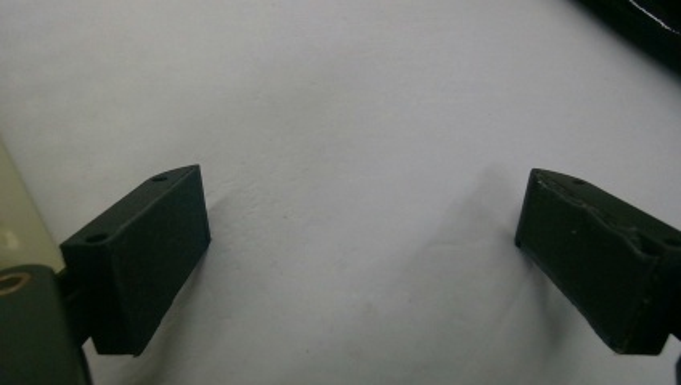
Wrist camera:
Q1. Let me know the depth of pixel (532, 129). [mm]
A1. ~115 mm

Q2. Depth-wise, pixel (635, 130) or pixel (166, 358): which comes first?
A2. pixel (166, 358)

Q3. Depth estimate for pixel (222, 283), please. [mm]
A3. ~91 mm

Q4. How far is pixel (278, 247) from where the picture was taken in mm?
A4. ~95 mm

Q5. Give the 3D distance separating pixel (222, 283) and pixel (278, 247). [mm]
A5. ~17 mm

